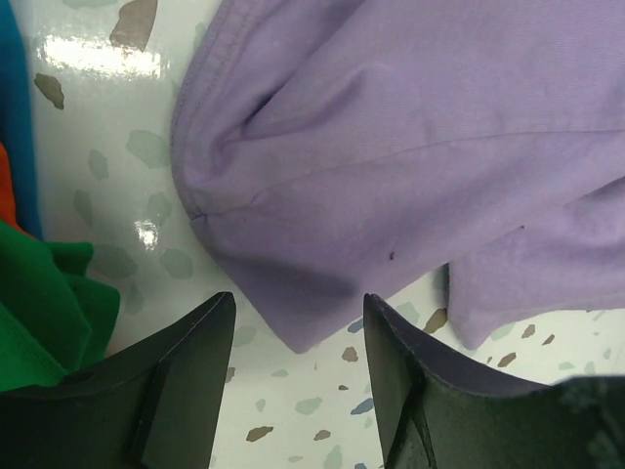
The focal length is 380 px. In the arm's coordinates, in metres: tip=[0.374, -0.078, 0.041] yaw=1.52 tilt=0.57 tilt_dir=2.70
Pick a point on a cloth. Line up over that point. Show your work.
Cloth: at (57, 313)
Spot straight below the gripper: (287, 275)
Error right in the image ≈ -0.077 m
Error up in the image ≈ 0.012 m (measured parallel to the ground, though from here the point appears below the landing spot)
Image right, in the arm's axes = (cos(yaw), sin(yaw)) = (cos(1.52), sin(1.52)) = (0.051, 0.999)
Image up, in the arm's axes = (-sin(yaw), cos(yaw)) = (-0.999, 0.051)
Move = error right * image right + error up * image up = -0.077 * (0.051, 0.999) + 0.012 * (-0.999, 0.051) = (-0.016, -0.076) m
Goal = tip + move = (0.374, -0.078) + (-0.016, -0.076) = (0.358, -0.154) m
Length of the move = sqrt((-0.016)^2 + (-0.076)^2) = 0.078 m
Lined up before moving (within 0.02 m)? 0.078 >= 0.02, so no
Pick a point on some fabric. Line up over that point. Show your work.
Fabric: at (361, 142)
Spot straight below the gripper: (287, 275)
Error right in the image ≈ 0.030 m
Error up in the image ≈ 0.058 m
Image right, in the arm's axes = (cos(yaw), sin(yaw)) = (cos(1.52), sin(1.52)) = (0.051, 0.999)
Image up, in the arm's axes = (-sin(yaw), cos(yaw)) = (-0.999, 0.051)
Move = error right * image right + error up * image up = 0.030 * (0.051, 0.999) + 0.058 * (-0.999, 0.051) = (-0.056, 0.033) m
Goal = tip + move = (0.374, -0.078) + (-0.056, 0.033) = (0.318, -0.045) m
Length of the move = sqrt((-0.056)^2 + 0.033^2) = 0.065 m
Lined up before moving (within 0.02 m)? 0.065 >= 0.02, so no
